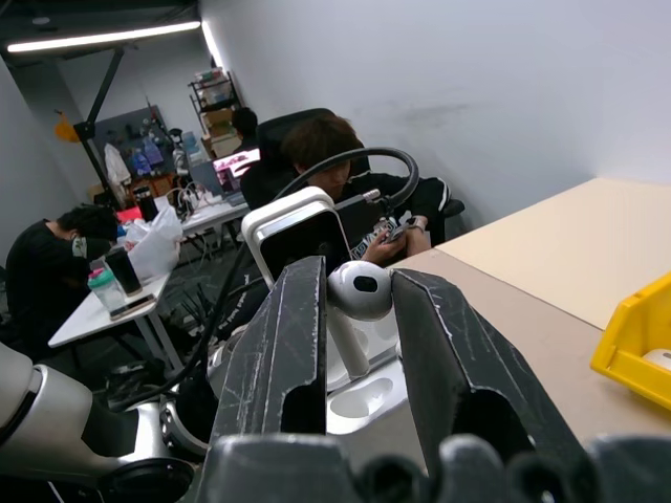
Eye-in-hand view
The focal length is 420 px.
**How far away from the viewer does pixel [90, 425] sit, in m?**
about 0.279 meters

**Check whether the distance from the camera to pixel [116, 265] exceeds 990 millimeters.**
yes

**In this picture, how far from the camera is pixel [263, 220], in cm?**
about 19.5 centimeters

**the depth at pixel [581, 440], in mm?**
about 321 millimeters

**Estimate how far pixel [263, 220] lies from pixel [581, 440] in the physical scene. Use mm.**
about 308 millimeters

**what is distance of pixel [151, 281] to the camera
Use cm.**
about 155.0 centimeters

